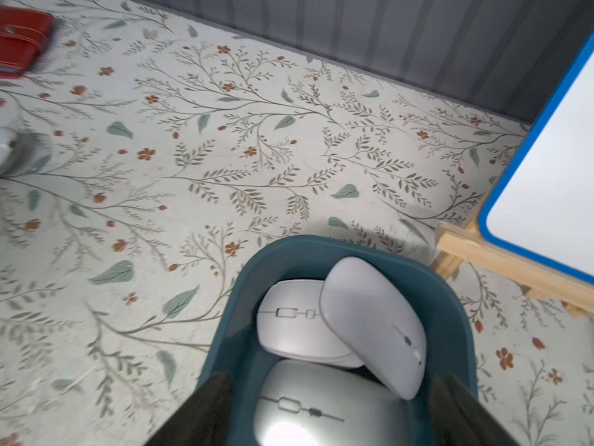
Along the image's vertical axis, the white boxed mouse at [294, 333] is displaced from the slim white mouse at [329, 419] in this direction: up.
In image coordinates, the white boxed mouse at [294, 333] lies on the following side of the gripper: left.
